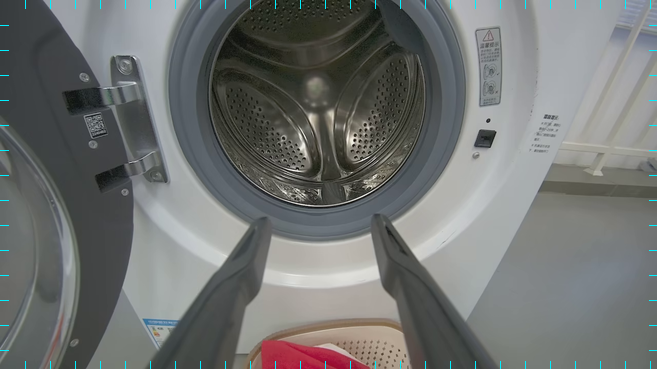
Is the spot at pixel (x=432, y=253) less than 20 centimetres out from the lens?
No.
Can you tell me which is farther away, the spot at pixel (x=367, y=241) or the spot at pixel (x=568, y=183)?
spot at pixel (x=568, y=183)
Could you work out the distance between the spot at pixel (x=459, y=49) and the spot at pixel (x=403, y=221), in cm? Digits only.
21.3
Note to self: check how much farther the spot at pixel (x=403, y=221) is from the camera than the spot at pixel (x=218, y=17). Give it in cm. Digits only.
13.4
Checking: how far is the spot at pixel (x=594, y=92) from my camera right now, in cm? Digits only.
98.3
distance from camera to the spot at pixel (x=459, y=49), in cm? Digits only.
24.2
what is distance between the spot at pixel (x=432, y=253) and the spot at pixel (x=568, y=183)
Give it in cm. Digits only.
120.7
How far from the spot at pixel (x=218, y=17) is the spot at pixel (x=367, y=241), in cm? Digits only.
30.8
